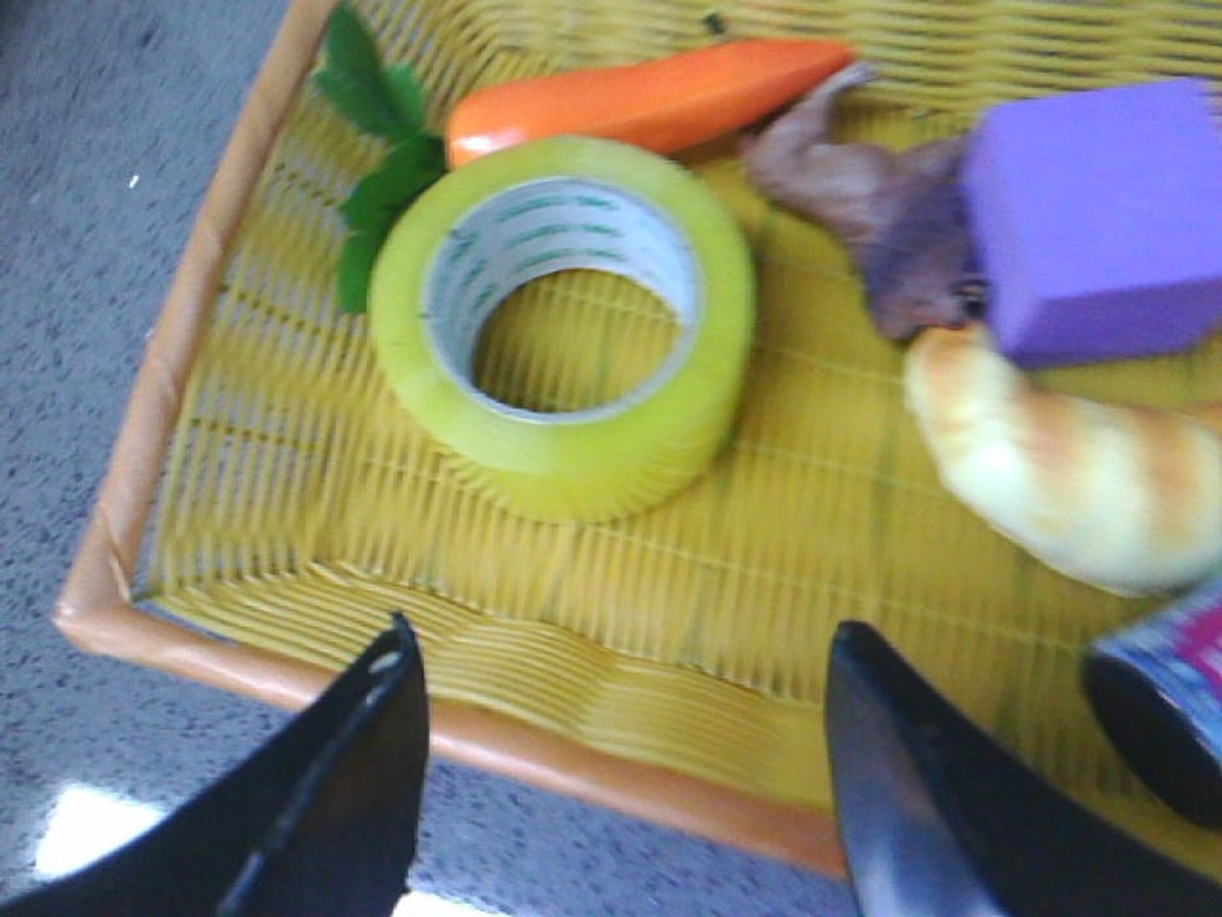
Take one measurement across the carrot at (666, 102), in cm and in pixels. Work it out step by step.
Real size ≈ 13.2 cm
Opposite edges: (447, 142), (830, 74)
Size in the image = sqrt((830 - 447)^2 + (142 - 74)^2) = 389 px
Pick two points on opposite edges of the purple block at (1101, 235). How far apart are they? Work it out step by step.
Real size ≈ 7.7 cm
Opposite edges: (1083, 92), (1118, 357)
Size in the image = sqrt((1118 - 1083)^2 + (357 - 92)^2) = 267 px
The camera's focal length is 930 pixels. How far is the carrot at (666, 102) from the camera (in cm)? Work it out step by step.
Depth = focal length * real size / size in the image = 930 * 13.2 / 389 = 31.6 cm
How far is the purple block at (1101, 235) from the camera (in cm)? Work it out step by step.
Depth = focal length * real size / size in the image = 930 * 7.7 / 267 = 26.8 cm
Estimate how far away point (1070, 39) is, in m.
0.311
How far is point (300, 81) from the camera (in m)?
0.303
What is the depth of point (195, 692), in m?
0.295
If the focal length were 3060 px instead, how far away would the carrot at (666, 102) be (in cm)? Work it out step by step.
Depth = focal length * real size / size in the image = 3060 * 13.2 / 389 = 103.8 cm
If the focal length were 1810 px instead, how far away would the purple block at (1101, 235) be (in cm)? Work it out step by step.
Depth = focal length * real size / size in the image = 1810 * 7.7 / 267 = 52.2 cm
